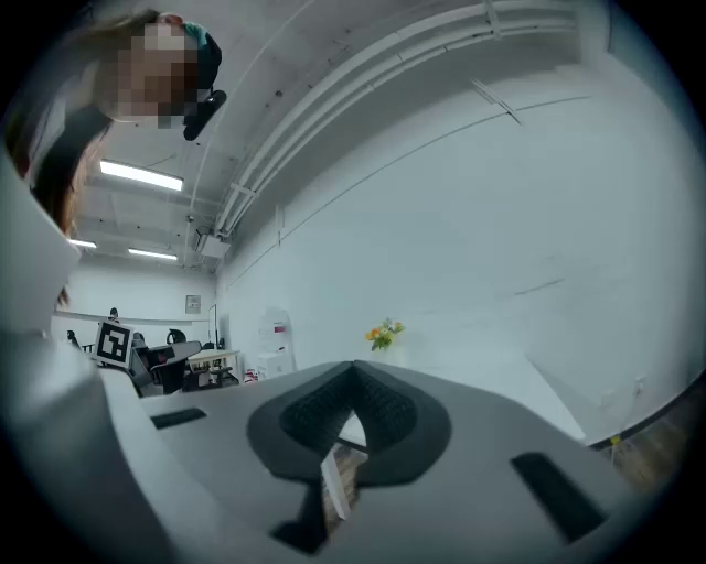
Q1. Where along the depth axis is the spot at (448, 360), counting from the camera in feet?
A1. 2.4 ft

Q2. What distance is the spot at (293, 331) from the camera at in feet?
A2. 5.0 ft

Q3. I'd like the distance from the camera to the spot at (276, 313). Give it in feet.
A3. 5.0 ft

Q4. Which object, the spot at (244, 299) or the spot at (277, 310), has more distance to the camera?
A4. the spot at (244, 299)

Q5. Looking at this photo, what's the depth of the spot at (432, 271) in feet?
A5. 2.7 ft

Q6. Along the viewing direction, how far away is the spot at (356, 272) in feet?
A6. 3.7 ft

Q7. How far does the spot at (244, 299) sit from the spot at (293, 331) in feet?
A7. 4.9 ft

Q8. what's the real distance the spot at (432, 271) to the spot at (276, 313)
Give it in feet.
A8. 4.6 ft

